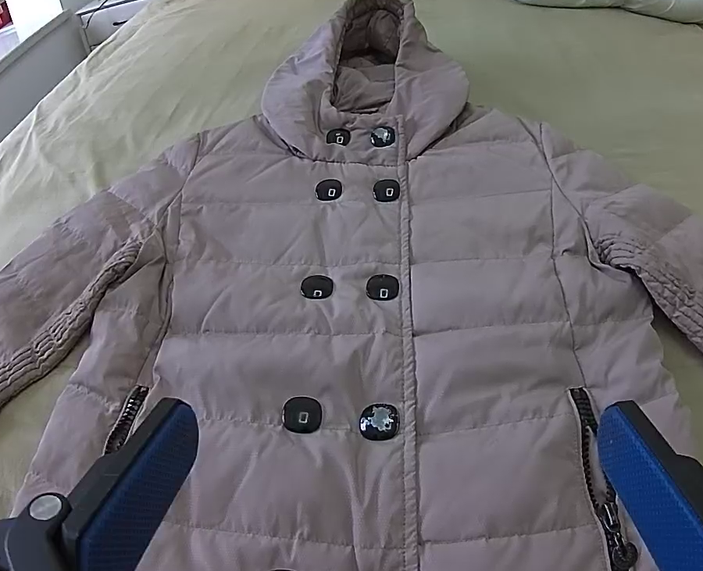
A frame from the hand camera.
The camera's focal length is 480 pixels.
From the lens, the spot at (447,441) is about thirty centimetres away.
By my estimate, the spot at (296,291) is thirty-nine centimetres from the camera.
The distance from the camera to the spot at (293,214) is forty-five centimetres.
The camera is separated from the spot at (638,236) by thirty-eight centimetres.
Seen from the camera, of the spot at (51,359) and the spot at (199,44) the further one is the spot at (199,44).
The photo places the spot at (20,319) at a depth of thirty-eight centimetres.
Straight-line distance, the spot at (293,214) to the spot at (51,359): twenty-six centimetres.
